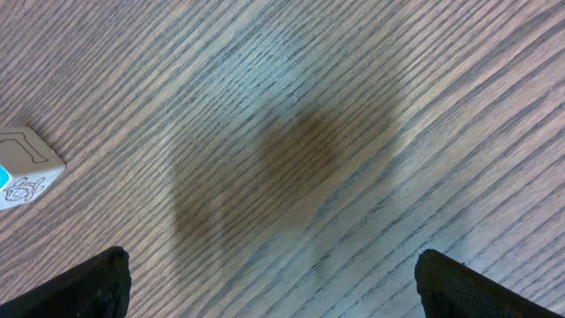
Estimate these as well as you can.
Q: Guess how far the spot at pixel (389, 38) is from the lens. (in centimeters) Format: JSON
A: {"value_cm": 13.2}
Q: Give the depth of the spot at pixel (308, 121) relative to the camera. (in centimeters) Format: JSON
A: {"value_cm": 14.0}
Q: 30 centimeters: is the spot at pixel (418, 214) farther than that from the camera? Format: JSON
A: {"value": false}
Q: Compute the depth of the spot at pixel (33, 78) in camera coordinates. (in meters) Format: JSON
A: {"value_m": 0.148}
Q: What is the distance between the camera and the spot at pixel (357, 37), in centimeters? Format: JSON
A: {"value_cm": 13.3}
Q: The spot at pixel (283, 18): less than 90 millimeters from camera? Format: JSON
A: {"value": false}
